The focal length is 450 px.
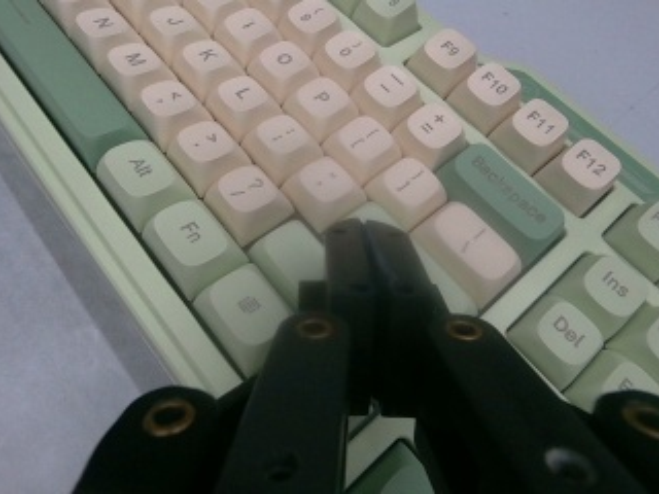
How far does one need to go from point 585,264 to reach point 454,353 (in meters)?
0.075

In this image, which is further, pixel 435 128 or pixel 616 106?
pixel 616 106

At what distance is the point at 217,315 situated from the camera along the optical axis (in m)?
0.101

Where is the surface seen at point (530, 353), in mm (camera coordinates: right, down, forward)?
(50, 26, 111)

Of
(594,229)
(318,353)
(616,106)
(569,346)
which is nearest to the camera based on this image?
(318,353)

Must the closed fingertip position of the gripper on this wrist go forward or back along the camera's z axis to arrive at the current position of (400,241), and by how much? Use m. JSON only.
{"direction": "back", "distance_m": 0.021}

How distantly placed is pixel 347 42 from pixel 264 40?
0.087 ft

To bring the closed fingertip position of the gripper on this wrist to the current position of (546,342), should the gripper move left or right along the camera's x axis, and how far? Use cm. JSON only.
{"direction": "right", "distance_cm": 4.5}

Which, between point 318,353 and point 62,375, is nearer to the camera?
point 318,353

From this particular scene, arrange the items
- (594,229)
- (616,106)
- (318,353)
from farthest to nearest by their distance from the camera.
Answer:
(616,106) → (594,229) → (318,353)

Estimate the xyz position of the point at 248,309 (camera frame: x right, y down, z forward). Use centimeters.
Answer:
(-1.8, 1.4, 10.1)

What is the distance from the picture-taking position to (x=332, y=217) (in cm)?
11.8

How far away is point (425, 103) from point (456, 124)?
0.049 feet

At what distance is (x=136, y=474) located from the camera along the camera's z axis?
0.050 m

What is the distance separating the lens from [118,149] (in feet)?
0.380

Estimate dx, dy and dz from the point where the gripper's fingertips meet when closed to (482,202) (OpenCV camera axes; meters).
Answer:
(0.035, -0.019, 0.011)

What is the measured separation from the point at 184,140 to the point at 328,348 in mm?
79

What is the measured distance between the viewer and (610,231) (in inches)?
5.13

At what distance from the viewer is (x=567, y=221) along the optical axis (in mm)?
131

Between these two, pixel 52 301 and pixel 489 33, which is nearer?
pixel 52 301

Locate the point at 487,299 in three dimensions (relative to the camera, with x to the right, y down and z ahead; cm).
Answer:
(4.0, 1.4, 11.5)

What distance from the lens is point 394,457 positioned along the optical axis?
0.090 metres

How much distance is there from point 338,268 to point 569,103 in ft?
0.397

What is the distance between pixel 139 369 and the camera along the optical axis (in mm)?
118

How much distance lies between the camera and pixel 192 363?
0.332ft

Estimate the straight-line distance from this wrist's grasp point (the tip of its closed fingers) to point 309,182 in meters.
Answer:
0.028
